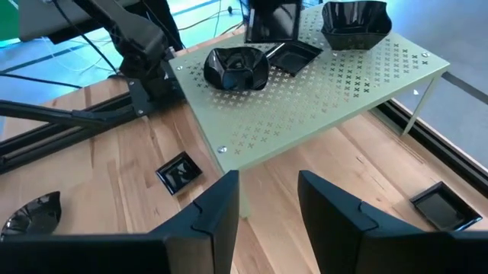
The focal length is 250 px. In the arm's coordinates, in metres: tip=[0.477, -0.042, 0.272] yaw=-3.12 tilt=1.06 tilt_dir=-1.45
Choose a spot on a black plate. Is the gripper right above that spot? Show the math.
Black plate: pixel (439, 205)
Going straight down, the gripper lands: below the image
Offset right in the image: about 0.216 m
Offset up in the image: about 0.094 m
Image right, in the arm's axes = (cos(yaw), sin(yaw)) = (cos(-3.12), sin(-3.12)) = (-1.000, -0.022)
Image up, in the arm's axes = (-sin(yaw), cos(yaw)) = (0.022, -1.000)
Move = offset right * image right + offset up * image up = 0.216 * (-1.000, -0.022) + 0.094 * (0.022, -1.000) = (-0.214, -0.099) m
New position = tip + move = (0.477, -0.042) + (-0.214, -0.099) = (0.263, -0.141) m
Distance to move = sqrt((-0.214)^2 + (-0.099)^2) = 0.236 m
Lined up (within 0.02 m)? 0.236 >= 0.02, so no
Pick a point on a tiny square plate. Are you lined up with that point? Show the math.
Tiny square plate: pixel (180, 170)
Going straight down, the gripper lands: below the image
Offset right in the image: about -0.175 m
Offset up in the image: about 0.172 m
Image right, in the arm's axes = (cos(yaw), sin(yaw)) = (cos(-3.12), sin(-3.12)) = (-1.000, -0.022)
Image up, in the arm's axes = (-sin(yaw), cos(yaw)) = (0.022, -1.000)
Move = offset right * image right + offset up * image up = -0.175 * (-1.000, -0.022) + 0.172 * (0.022, -1.000) = (0.179, -0.168) m
New position = tip + move = (0.477, -0.042) + (0.179, -0.168) = (0.656, -0.210) m
Distance to move = sqrt(0.179^2 + (-0.168)^2) = 0.245 m
Lined up (within 0.02 m)? 0.245 >= 0.02, so no
